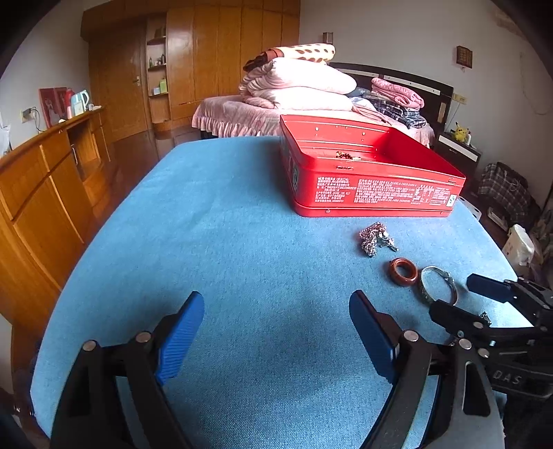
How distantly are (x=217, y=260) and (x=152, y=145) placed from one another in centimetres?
284.2

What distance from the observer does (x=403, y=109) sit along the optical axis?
4.196ft

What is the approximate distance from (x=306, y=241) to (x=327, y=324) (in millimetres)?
84

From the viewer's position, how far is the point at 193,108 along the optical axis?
266.6 centimetres

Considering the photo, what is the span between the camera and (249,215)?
227 millimetres

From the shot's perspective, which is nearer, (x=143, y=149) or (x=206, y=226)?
(x=206, y=226)

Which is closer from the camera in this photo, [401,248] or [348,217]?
[401,248]

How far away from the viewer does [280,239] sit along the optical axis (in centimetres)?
19.9

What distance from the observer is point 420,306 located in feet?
0.464

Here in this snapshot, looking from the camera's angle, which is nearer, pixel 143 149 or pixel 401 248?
pixel 401 248

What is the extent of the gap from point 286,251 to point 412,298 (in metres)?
0.121

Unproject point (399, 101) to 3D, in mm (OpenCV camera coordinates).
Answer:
(996, -1087, 1253)

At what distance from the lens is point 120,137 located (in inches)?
103.88

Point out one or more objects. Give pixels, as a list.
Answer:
- wooden cabinet (41, 180)
- chain (375, 238)

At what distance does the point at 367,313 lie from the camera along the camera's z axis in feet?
0.288

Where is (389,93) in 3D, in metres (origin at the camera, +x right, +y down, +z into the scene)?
(0.949, -1.192, 1.305)

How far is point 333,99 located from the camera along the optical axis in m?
1.117

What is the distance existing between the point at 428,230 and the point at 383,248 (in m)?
0.090
